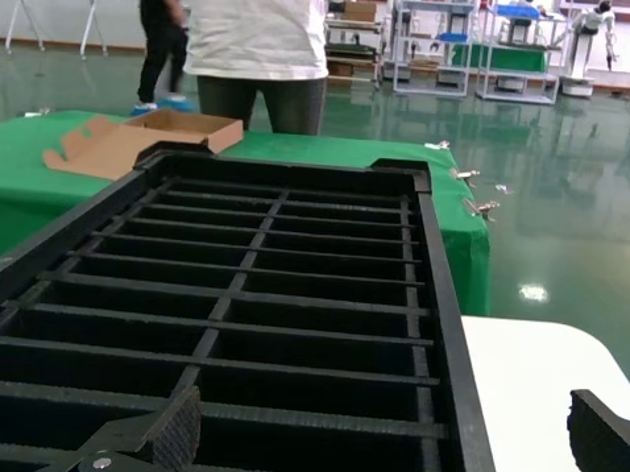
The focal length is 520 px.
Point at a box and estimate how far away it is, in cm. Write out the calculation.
Position in the image: (103, 149)
Opposite edges: (42, 154), (243, 134)
Apparent size = √((243 − 42)² + (154 − 134)²) = 202 px
True size ≈ 44.6 cm
Depth = focal length × true size ÷ apparent size = 520 × 44.6 ÷ 202 = 114.8 cm
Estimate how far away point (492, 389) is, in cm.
46.1
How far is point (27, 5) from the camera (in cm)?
688.3
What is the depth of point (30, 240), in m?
0.398
